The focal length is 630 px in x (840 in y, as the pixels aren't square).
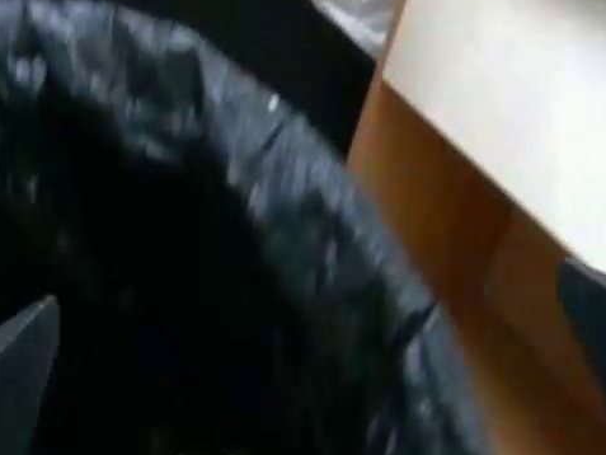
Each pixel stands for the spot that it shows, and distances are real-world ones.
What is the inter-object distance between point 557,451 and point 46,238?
0.650 meters

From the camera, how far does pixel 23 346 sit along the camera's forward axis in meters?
0.108

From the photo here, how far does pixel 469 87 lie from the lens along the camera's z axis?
595 millimetres

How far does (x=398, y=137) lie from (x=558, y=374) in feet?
1.064

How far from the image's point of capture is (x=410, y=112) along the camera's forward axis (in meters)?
0.729

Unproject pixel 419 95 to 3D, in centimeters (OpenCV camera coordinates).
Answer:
(11.8, -10.1, 64.8)

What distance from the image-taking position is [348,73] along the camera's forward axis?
0.774 m

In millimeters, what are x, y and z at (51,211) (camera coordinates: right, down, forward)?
(-80, -4, 194)

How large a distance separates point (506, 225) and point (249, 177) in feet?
2.595

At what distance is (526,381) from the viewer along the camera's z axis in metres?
0.793

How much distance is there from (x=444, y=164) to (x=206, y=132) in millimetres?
649

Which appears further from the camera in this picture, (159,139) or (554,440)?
(554,440)

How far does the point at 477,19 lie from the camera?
58.9 centimetres

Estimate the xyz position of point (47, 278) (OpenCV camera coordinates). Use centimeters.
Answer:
(-8.7, 1.3, 20.6)

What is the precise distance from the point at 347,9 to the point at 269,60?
9.6 cm

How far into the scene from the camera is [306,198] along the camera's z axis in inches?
6.78

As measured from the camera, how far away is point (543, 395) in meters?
0.787

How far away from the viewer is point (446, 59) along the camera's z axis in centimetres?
61.8

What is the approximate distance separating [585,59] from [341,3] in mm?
278
